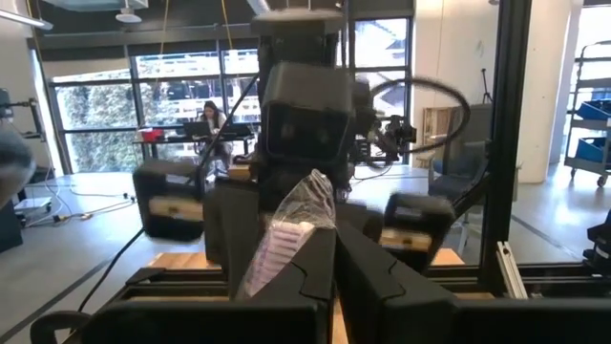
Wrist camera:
what is distance of the surface at (455, 24) to the camera
Answer:
around 3.87 m
Kindly provide the distance between the surface at (187, 86) and the surface at (291, 48).
Answer:
around 4.65 m
whats closer to the camera the surface at (187, 86) or the surface at (147, 285)
Answer:
the surface at (147, 285)
